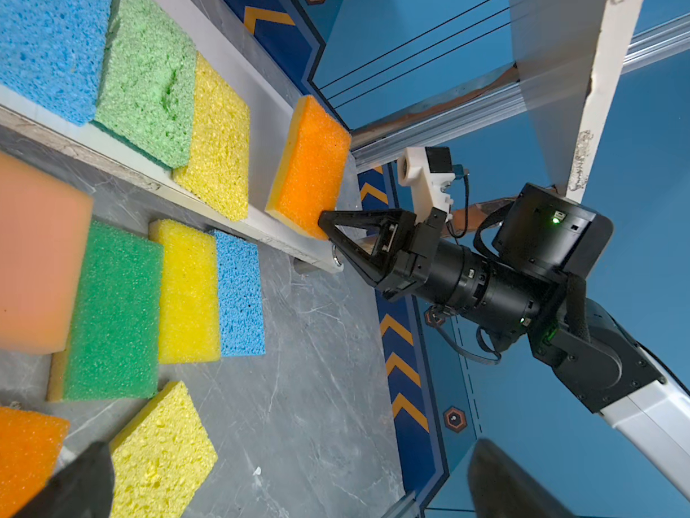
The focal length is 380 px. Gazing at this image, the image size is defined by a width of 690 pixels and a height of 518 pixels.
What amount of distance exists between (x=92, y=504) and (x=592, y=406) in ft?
1.215

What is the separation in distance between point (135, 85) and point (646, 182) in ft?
2.917

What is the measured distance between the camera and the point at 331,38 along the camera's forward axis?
683 millimetres

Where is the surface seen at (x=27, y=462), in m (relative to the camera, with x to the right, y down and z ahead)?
(-0.174, 0.105, 0.189)

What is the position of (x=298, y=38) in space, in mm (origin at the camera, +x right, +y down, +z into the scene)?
(-87, -371, 666)

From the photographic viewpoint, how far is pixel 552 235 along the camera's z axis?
32.5cm

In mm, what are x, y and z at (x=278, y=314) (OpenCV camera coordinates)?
(-90, 67, 491)

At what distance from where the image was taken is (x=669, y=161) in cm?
78.2

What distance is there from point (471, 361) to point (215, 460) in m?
0.643

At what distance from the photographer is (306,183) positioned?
0.354 meters

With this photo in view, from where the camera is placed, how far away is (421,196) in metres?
0.388

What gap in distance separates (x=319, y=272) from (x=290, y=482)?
11.50 inches

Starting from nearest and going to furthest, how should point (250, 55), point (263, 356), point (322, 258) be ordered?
point (263, 356) < point (322, 258) < point (250, 55)

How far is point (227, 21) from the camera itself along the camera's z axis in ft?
1.717

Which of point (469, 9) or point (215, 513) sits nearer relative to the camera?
point (215, 513)

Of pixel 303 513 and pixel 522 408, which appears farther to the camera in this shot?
pixel 522 408

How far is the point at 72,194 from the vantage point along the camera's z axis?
0.758 ft

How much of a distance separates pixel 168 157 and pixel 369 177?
31.45 inches

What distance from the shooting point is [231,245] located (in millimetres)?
400

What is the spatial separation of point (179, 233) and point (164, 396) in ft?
0.427

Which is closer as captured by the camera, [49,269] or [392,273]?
[49,269]

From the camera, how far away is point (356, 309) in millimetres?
750

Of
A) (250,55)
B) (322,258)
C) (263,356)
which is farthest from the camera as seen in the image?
(250,55)
